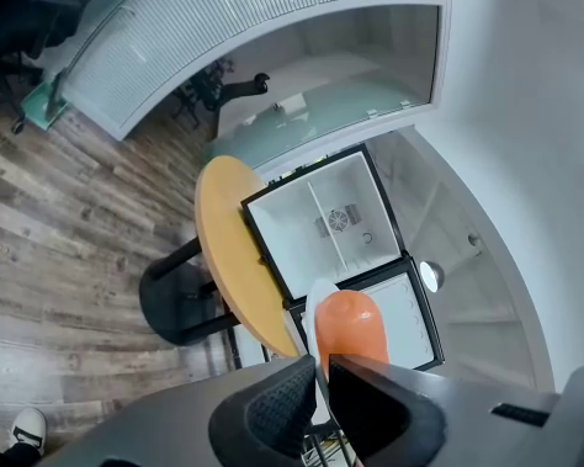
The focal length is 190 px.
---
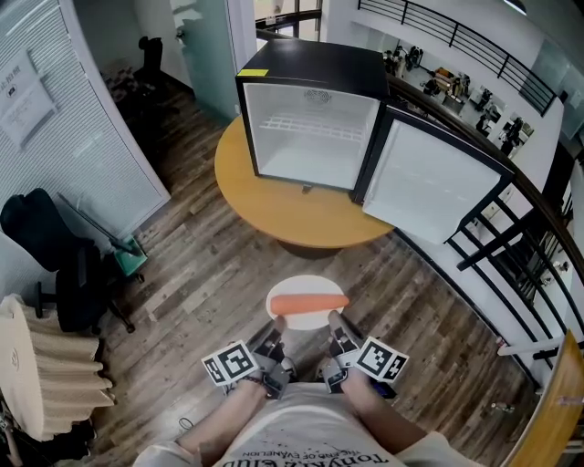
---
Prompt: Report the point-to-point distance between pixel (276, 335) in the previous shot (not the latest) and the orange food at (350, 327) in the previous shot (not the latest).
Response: Approx. 19.3 in.

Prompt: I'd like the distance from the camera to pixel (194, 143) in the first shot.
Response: Approx. 80.6 in.

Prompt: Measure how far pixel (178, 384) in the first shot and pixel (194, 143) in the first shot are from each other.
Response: Approx. 90.6 in.

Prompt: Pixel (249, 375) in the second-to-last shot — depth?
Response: Approx. 2.8 in.

